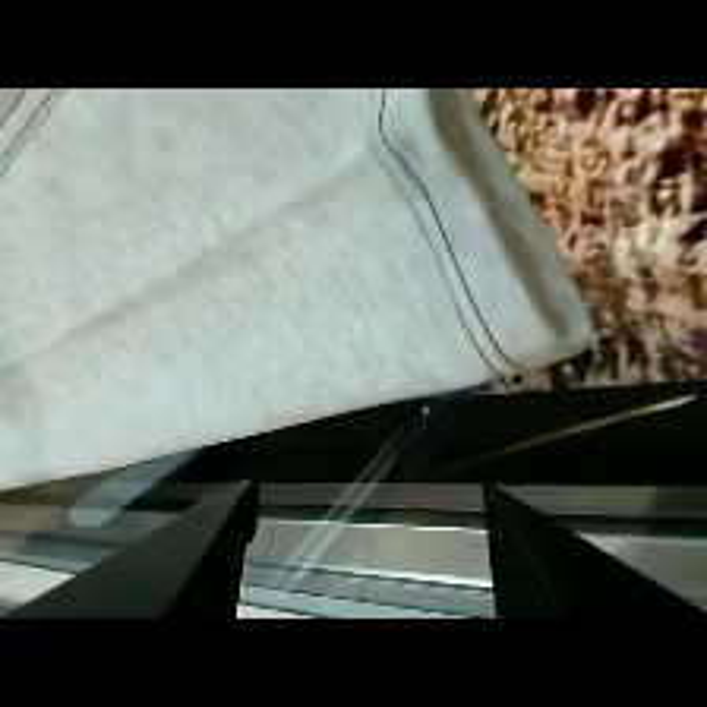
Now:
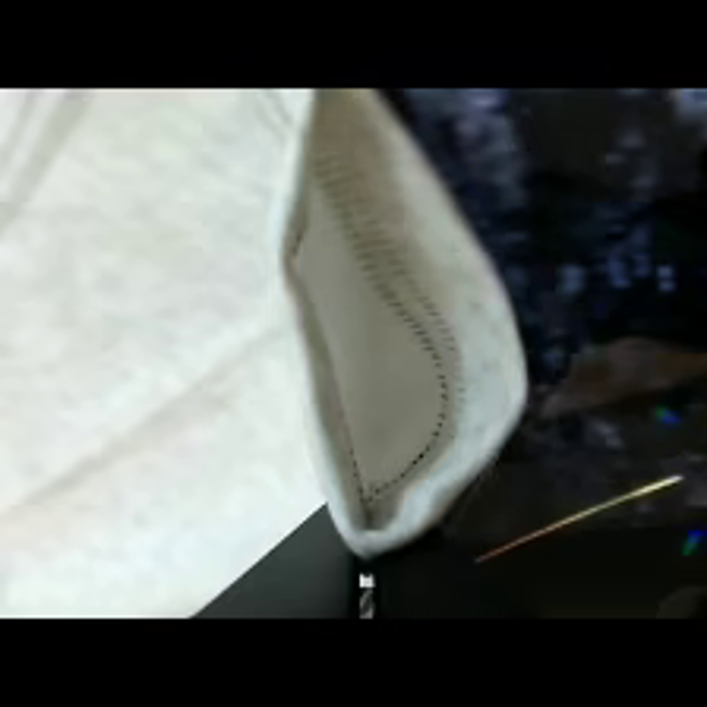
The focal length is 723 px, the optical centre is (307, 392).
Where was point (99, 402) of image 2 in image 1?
[143, 249]
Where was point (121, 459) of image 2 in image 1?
[158, 302]
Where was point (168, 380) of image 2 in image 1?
[205, 232]
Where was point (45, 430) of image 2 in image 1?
[93, 273]
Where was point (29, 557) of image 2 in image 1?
[69, 389]
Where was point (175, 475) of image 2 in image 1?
[204, 319]
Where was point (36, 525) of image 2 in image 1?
[77, 360]
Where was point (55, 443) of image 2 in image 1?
[100, 285]
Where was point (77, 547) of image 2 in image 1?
[112, 382]
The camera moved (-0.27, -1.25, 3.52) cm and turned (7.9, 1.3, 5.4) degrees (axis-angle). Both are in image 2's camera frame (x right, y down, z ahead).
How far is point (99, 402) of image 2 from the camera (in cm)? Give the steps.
Match in image 1: (143, 249)
Lens distortion: small
Without the rotation = (143, 249) rotated by (-7.9, -1.3, -5.4) degrees = (120, 366)
Disparity in y = 366 - 402 = -36 px
Pixels from centre = 366 - 392 = -26 px
Depth = (focal length * move down - pixels from centre * move ahead) / disparity = (723 * (-1.25) - (-26) * 3.52) / (-36) = (-903.75 - (-91.52)) / (-36) = -812.23 / (-36) = 22.6 cm
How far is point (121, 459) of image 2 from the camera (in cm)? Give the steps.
Match in image 1: (158, 302)
Lens distortion: small
Without the rotation = (158, 302) rotated by (-7.9, -1.3, -5.4) degrees = (139, 417)
Disparity in y = 417 - 459 = -42 px
Pixels from centre = 417 - 392 = 25 px
Depth = (focal length * move down - pixels from centre * move ahead) / disparity = (723 * (-1.25) - 25 * 3.52) / (-42) = (-903.75 - 88) / (-42) = -991.75 / (-42) = 23.6 cm
